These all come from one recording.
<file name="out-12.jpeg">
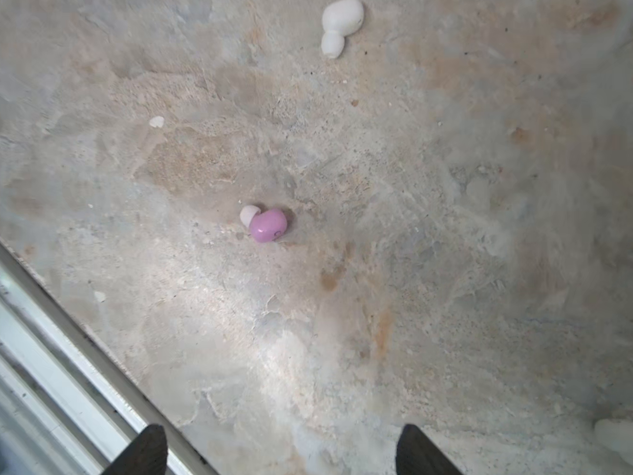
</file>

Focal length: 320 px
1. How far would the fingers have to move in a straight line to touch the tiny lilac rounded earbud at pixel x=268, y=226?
Roughly 10.7 cm.
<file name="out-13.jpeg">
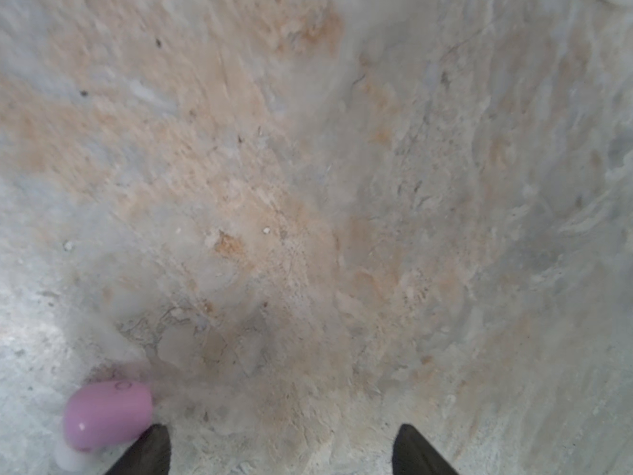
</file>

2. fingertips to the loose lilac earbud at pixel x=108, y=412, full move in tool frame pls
4.5 cm to the left, 1.6 cm up and 0.4 cm back.
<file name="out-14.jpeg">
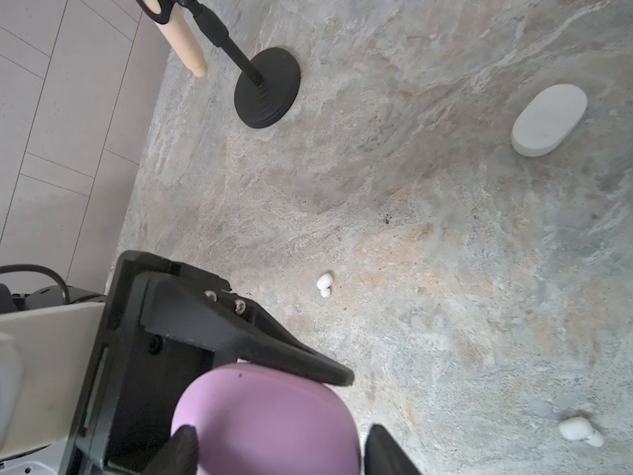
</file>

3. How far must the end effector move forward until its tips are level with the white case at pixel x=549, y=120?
Roughly 25.7 cm.
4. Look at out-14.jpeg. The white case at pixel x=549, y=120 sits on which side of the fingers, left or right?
Right.
